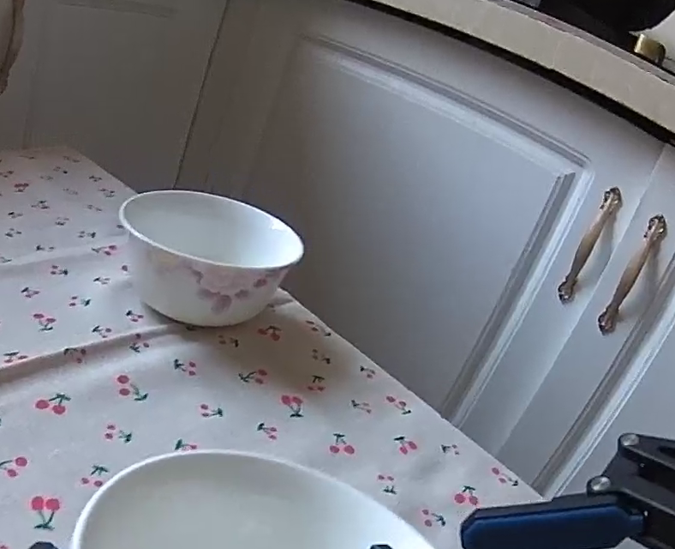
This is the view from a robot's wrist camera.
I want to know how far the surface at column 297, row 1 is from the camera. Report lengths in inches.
32.8 inches
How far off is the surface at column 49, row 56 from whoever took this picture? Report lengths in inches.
27.7 inches
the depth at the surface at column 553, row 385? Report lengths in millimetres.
704 millimetres
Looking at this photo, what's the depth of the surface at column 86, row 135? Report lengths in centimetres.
81.5 centimetres
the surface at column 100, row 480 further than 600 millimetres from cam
no
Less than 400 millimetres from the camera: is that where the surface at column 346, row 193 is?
no
